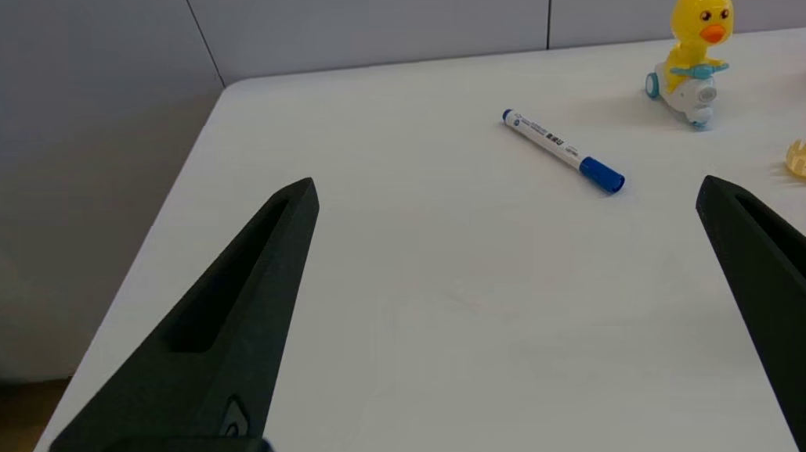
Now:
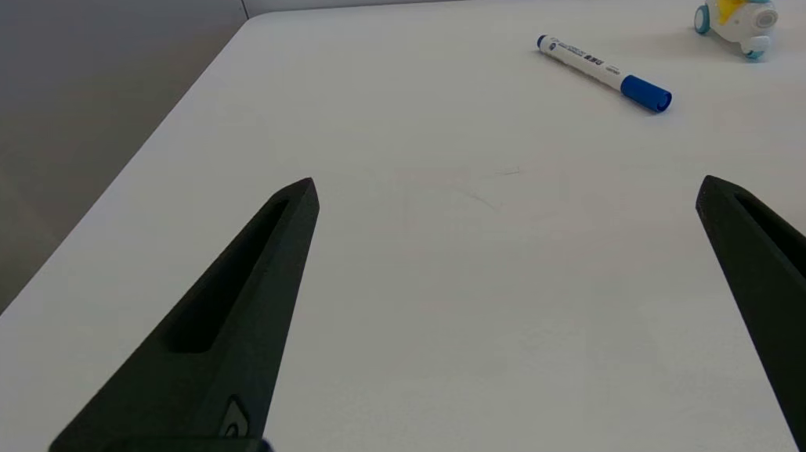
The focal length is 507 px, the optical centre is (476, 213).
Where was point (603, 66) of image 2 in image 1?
[563, 147]
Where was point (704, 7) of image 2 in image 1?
[653, 74]
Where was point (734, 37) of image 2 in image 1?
[680, 108]
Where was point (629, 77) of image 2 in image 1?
[587, 159]
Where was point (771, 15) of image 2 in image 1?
[712, 91]
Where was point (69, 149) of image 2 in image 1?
[48, 209]
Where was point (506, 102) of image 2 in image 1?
[476, 185]
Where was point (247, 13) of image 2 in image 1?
[222, 81]
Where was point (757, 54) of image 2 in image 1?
[701, 123]
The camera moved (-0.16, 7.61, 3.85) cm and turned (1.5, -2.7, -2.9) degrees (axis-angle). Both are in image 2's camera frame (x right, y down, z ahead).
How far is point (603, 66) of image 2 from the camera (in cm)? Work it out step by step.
Match in image 1: (563, 147)
Lens distortion: small
With the camera's turn undone = (563, 147) rotated by (-1.5, 2.7, 2.9) degrees = (590, 165)
Disparity in y = 165 - 66 = 99 px
Pixels from centre = 165 - 213 = -48 px
Depth = (focal length * move down - pixels from centre * move ahead) / disparity = (507 * 7.61 - (-48) * 3.85) / 99 = (3858.27 - (-184.8)) / 99 = 4043.07 / 99 = 40.8 cm
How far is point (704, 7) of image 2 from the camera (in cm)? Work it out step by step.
Match in image 1: (653, 74)
Lens distortion: small
With the camera's turn undone = (653, 74) rotated by (-1.5, 2.7, 2.9) degrees = (686, 96)
Disparity in y = 96 - 7 = 89 px
Pixels from centre = 96 - 213 = -117 px
Depth = (focal length * move down - pixels from centre * move ahead) / disparity = (507 * 7.61 - (-117) * 3.85) / 89 = (3858.27 - (-450.45)) / 89 = 4308.72 / 89 = 48.4 cm
